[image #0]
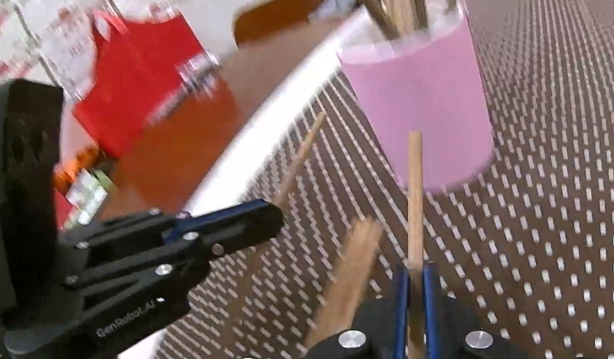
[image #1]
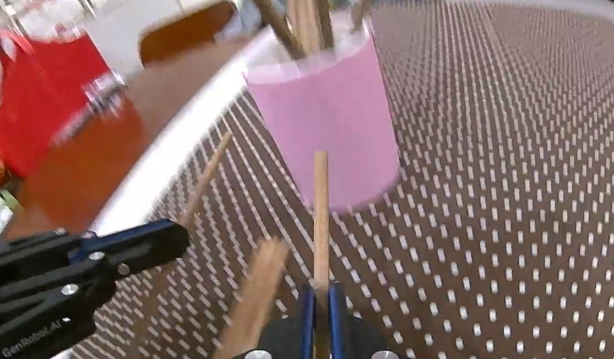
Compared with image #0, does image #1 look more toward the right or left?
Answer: Right
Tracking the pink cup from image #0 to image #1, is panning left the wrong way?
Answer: No
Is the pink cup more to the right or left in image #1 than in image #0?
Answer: Left
